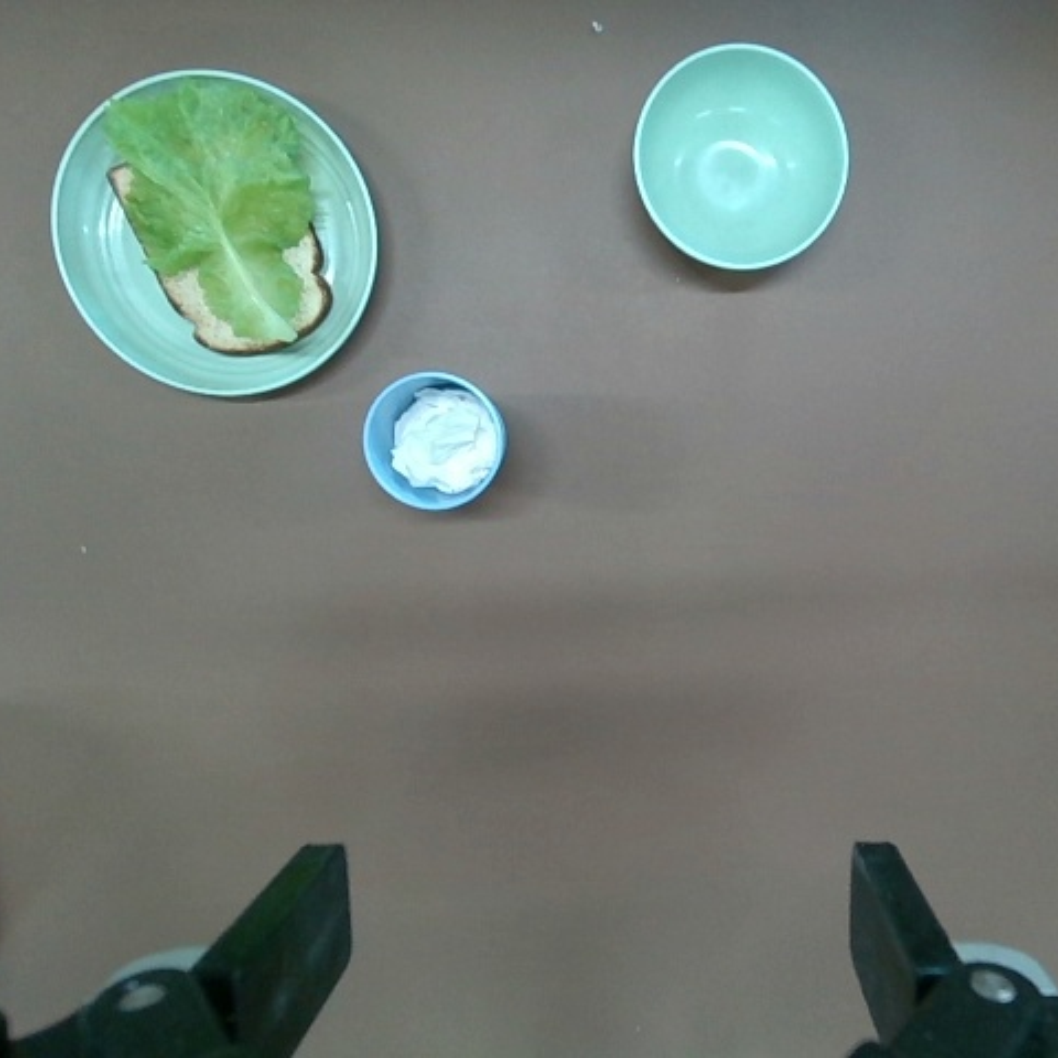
(1) What distance is there between the mint-green bowl at pixel (741,155) and the plate at pixel (109,281), in cm? Round it.
Solution: roughly 42 cm
(2) Can you tell how far the plate at pixel (109,281) is from the camera, in cm? Round it.
Solution: roughly 55 cm
(3) Give your best guess for how wide the mint-green bowl at pixel (741,155) is. (Unit: cm) Round it.
Solution: roughly 13 cm
